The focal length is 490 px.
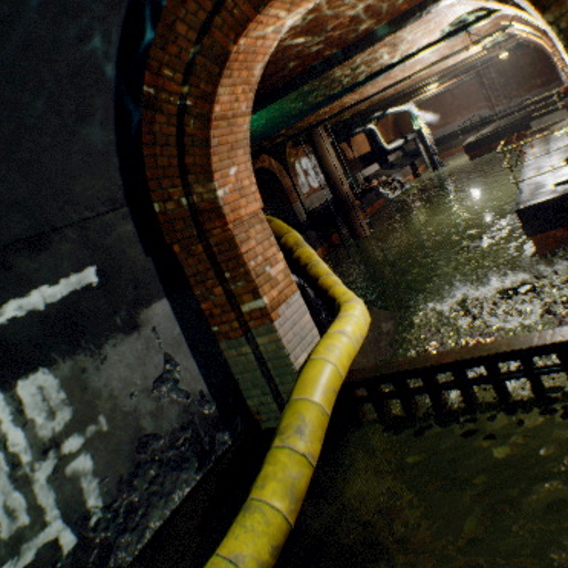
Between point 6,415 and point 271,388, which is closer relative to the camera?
point 6,415

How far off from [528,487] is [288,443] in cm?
185

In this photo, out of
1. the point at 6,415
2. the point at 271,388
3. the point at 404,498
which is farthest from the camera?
the point at 271,388

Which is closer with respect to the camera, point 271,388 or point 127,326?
point 127,326

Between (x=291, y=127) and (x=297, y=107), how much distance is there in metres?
5.37

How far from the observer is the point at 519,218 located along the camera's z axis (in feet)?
34.8

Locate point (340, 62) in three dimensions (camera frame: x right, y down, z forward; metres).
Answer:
(1.07, -4.23, 8.77)

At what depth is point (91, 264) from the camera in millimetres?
4232

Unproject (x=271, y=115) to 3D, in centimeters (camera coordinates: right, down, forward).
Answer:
(-37, -503, 1396)

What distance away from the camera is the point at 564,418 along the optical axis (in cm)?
392

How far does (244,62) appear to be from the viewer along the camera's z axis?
4315 millimetres

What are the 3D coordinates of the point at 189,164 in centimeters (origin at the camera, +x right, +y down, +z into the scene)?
(-92, -118, 468)

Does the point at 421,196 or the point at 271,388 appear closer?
the point at 271,388

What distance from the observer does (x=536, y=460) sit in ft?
13.3

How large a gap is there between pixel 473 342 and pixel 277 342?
3.22 m

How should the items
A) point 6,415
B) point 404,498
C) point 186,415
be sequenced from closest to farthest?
point 6,415 < point 404,498 < point 186,415

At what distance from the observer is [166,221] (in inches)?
193

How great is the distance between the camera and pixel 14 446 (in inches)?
140

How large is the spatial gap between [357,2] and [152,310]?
5580mm

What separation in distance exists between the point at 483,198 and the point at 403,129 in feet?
43.5

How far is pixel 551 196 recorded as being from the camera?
10194mm

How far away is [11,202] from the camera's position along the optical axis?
11.9 ft

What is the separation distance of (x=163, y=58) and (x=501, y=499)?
452 cm
